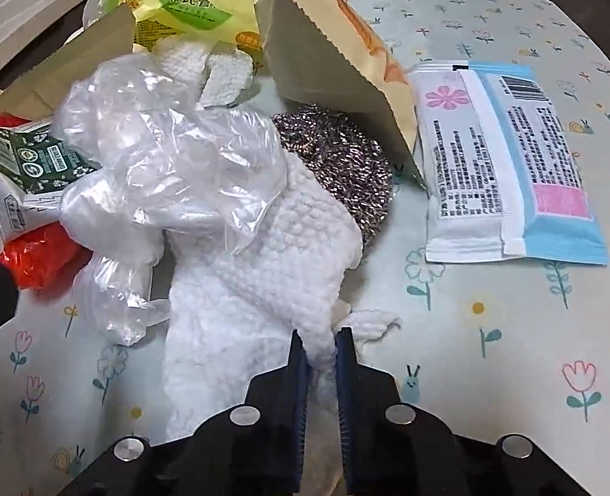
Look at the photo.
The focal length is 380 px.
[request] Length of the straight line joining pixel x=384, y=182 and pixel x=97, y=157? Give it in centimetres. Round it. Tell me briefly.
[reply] Straight-line distance, pixel x=384, y=182 to pixel x=97, y=157: 11 cm.
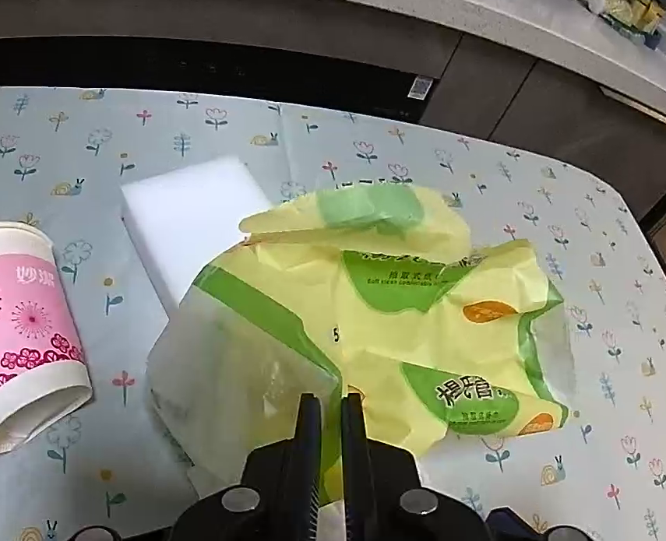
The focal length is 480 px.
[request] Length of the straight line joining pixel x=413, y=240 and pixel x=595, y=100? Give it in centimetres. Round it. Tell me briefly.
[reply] Straight-line distance, pixel x=413, y=240 to pixel x=595, y=100: 63 cm.
